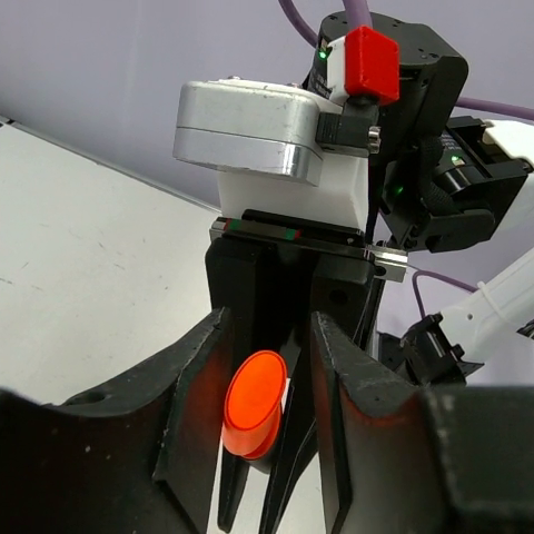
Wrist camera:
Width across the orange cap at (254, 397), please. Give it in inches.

0.6 inches

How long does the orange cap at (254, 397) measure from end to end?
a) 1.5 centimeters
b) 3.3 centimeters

b

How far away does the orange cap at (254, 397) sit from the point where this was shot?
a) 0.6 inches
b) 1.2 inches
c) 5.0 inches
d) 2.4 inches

c

